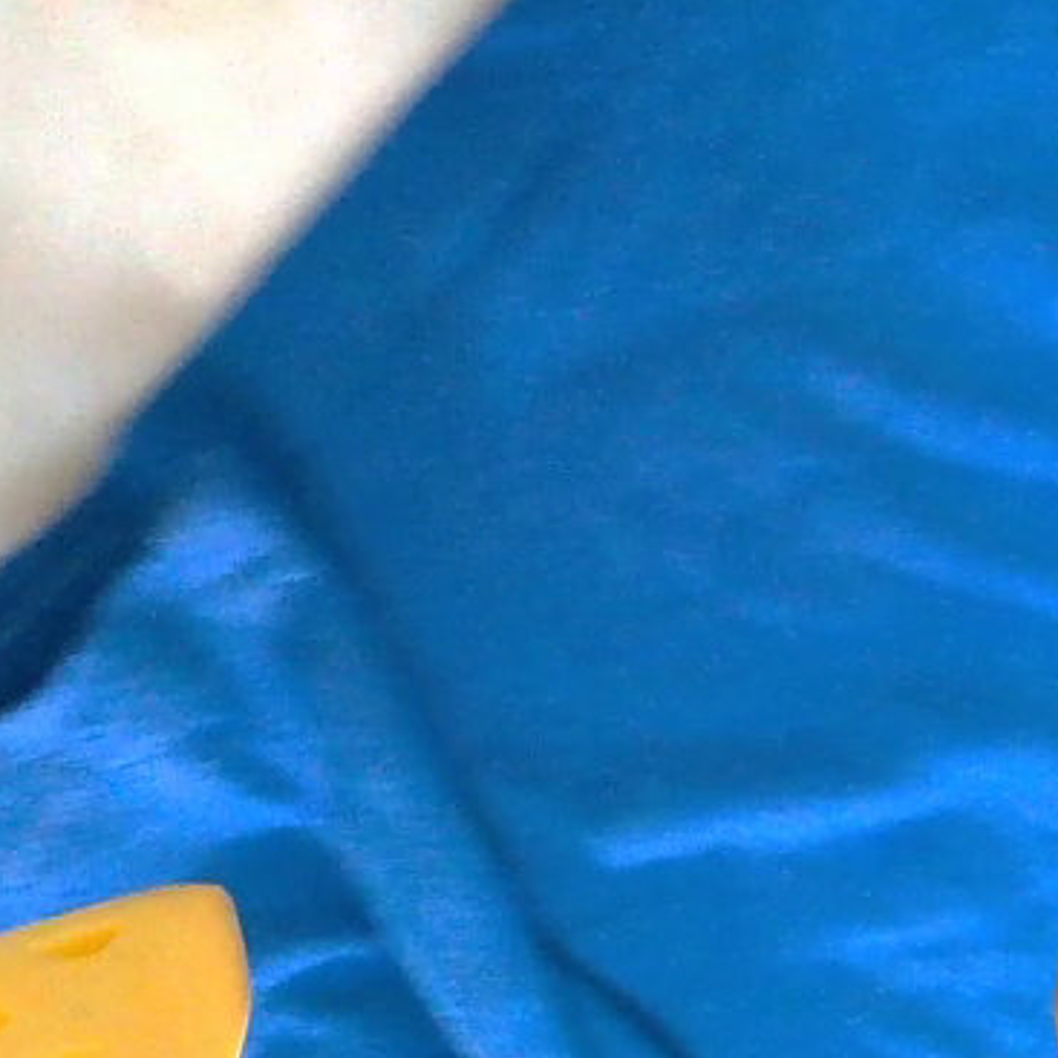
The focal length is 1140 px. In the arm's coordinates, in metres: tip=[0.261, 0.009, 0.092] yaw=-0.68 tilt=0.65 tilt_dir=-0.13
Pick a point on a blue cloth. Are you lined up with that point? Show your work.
Blue cloth: pixel (909, 442)
Going straight down, the gripper lands at: (355, 724)
Error right in the image ~ 0.101 m
Error up in the image ~ 0.036 m
Image right, in the arm's axes = (cos(yaw), sin(yaw)) = (cos(-0.68), sin(-0.68)) = (0.778, -0.629)
Image up, in the arm's axes = (-sin(yaw), cos(yaw)) = (0.629, 0.778)
Move = error right * image right + error up * image up = 0.101 * (0.778, -0.629) + 0.036 * (0.629, 0.778) = (0.101, -0.036) m
Target = tip + move = (0.261, 0.009) + (0.101, -0.036) = (0.362, -0.027) m
Distance to move = sqrt(0.101**2 + (-0.036)**2) = 0.107 m
Lined up (within 0.02 m)? 0.107 >= 0.02, so no
